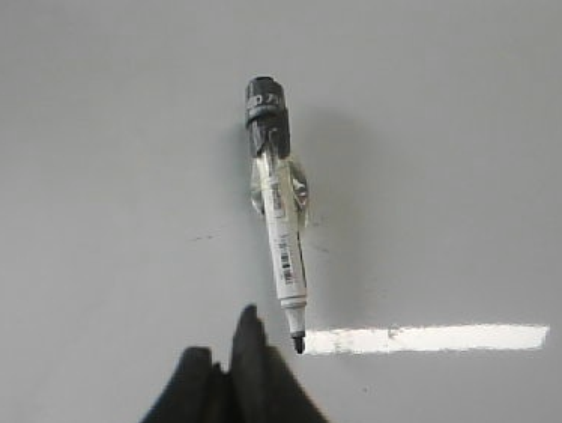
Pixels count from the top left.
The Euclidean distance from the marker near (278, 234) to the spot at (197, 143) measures 2.9 in.
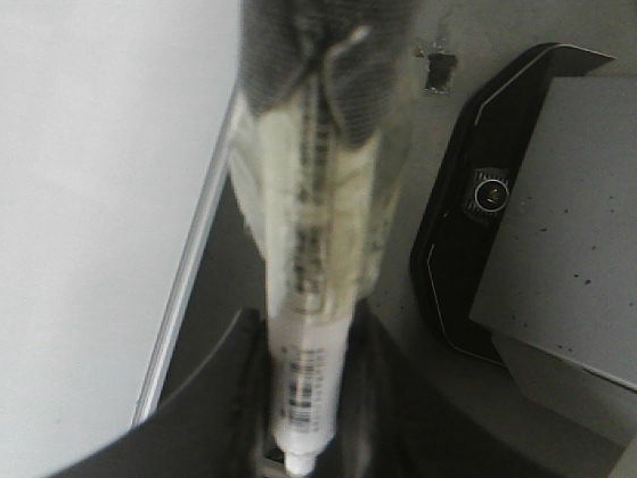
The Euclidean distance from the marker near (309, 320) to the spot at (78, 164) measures 9.8 in.
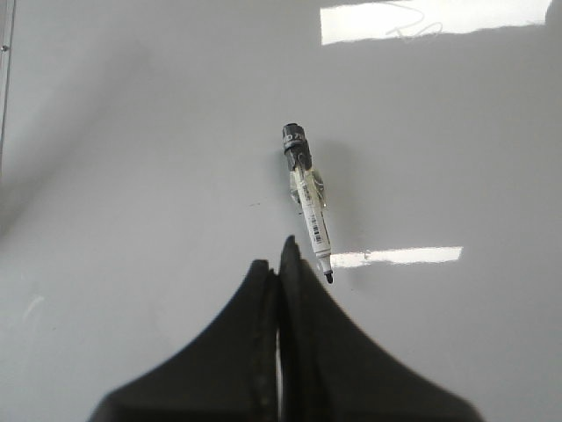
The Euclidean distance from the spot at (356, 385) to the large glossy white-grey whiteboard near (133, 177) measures 14.3 in.
